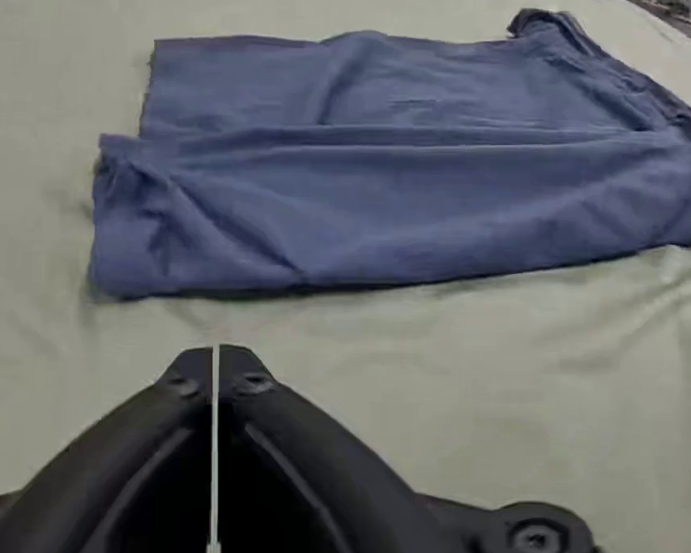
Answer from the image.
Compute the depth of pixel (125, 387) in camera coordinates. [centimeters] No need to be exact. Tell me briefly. Pixel (125, 387) lies at roughly 20cm from the camera.
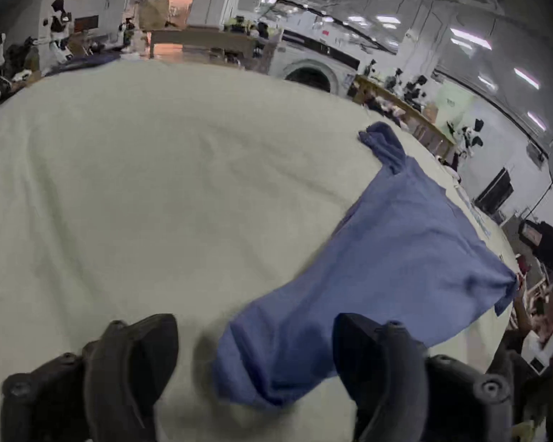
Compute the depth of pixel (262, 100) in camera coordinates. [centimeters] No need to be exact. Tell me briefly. Pixel (262, 100) lies at roughly 40cm from the camera.
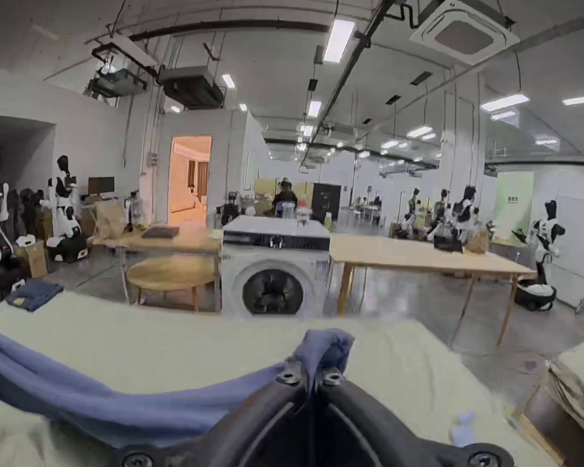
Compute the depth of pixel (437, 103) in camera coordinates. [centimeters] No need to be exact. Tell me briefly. Pixel (437, 103) lies at roughly 583cm from the camera.
